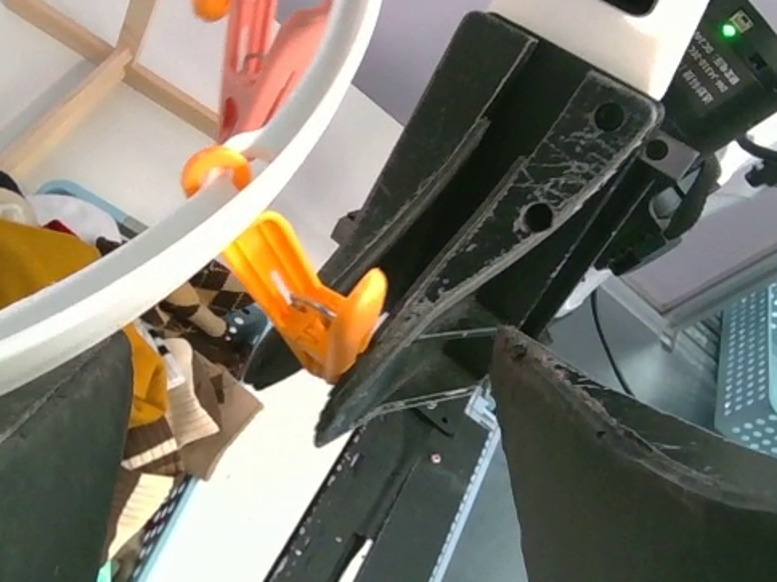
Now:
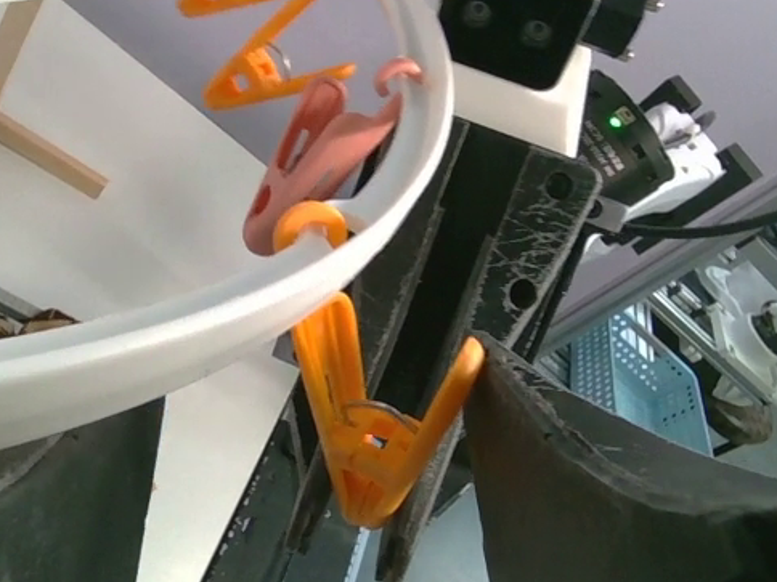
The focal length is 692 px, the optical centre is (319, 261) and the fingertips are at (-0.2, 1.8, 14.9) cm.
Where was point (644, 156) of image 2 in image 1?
[764, 66]
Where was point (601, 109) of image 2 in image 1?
[714, 18]
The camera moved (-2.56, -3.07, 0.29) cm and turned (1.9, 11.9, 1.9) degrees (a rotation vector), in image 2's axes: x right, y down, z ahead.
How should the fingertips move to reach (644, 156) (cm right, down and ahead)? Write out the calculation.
Match in image 1: (764, 66)
Lens distortion: small
Corrected for the turn = (764, 66) rotated by (-1.9, -11.9, -1.9) degrees = (574, 98)
Parallax in x = 574 - 644 = -70 px
Pixels from centre = 574 - 319 = 255 px
Depth = (focal length * move right - pixels from centre * move ahead) / parallax = (692 * (-2.56) - 255 * 0.29) / (-70) = (-1771.52 - 73.95) / (-70) = -1845.47 / (-70) = 26.4 cm
Right of the camera = (x - centre x) * depth / focal length = (644 - 319) * 26.4 / 692 = 12.4 cm
Down from the camera = (y - centre y) * depth / focal length = (156 - 261) * 26.4 / 692 = -4.0 cm
Offset = (right, down, depth) - fingertips = (12.4, -4.0, 26.4) - (-0.2, 1.8, 14.9) = (12.6, -5.8, 11.5) cm
Between the fingers? no
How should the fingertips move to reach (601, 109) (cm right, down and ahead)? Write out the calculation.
Match in image 1: (714, 18)
Lens distortion: small
Corrected for the turn = (714, 18) rotated by (-1.9, -11.9, -1.9) degrees = (532, 54)
Parallax in x = 532 - 601 = -69 px
Pixels from centre = 532 - 319 = 213 px
Depth = (focal length * move right - pixels from centre * move ahead) / parallax = (692 * (-2.56) - 213 * 0.29) / (-69) = (-1771.52 - 61.77) / (-69) = -1833.29 / (-69) = 26.6 cm
Right of the camera = (x - centre x) * depth / focal length = (601 - 319) * 26.6 / 692 = 10.8 cm
Down from the camera = (y - centre y) * depth / focal length = (109 - 261) * 26.6 / 692 = -5.8 cm
Offset = (right, down, depth) - fingertips = (10.8, -5.8, 26.6) - (-0.2, 1.8, 14.9) = (11.0, -7.6, 11.7) cm
Between the fingers? no
